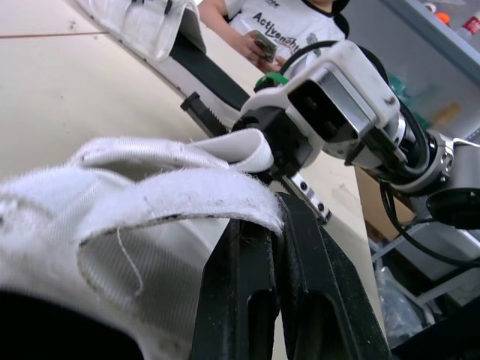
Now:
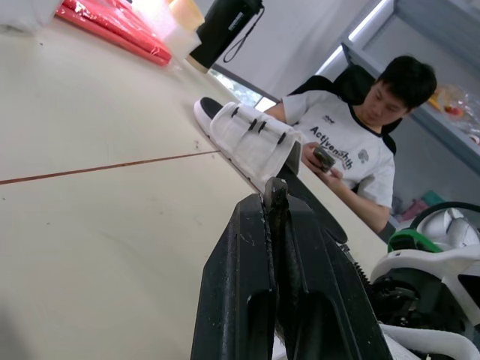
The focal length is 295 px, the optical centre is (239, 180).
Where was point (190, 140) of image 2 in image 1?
[63, 20]
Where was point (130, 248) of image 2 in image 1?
out of view
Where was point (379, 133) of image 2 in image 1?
[329, 12]
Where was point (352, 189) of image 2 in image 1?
hidden
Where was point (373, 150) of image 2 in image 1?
[323, 32]
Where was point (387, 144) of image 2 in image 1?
[338, 24]
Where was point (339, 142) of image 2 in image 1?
[285, 27]
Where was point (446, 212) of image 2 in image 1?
[311, 53]
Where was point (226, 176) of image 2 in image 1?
[113, 57]
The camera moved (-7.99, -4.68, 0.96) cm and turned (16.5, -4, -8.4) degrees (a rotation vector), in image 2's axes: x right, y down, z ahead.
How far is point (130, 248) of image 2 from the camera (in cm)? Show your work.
Same point in image 1: out of view, so can't triangulate
Depth by eye ~ 15.9 cm
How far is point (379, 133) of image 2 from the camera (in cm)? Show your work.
Same point in image 1: (329, 12)
Lens distortion: small
Corrected for the turn = (329, 12) rotated by (-16.5, 4, 8.4) degrees = (357, 123)
Disparity in x = 357 - 379 = -22 px
Pixels from centre = 357 - 239 = 118 px
Depth = (focal length * move right - pixels from centre * move ahead) / disparity = (295 * (-7.99) - 118 * 0.96) / (-22) = (-2357.05 - 113.28) / (-22) = -2470.33 / (-22) = 112.3 cm
